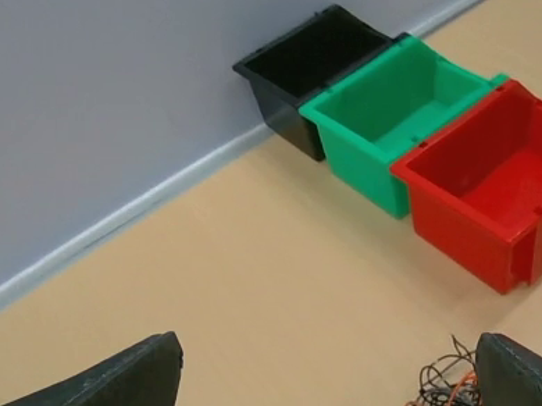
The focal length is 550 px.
[request] If the glossy red bin near column 509, row 178 were nudged away from the picture's centre line, which way would it travel, right or left?
[reply] Right
[request] Should someone behind the camera, looking the same way, grab the glossy red bin near column 509, row 178 with their right or left hand to avoid reaching across their body?
[reply] Right
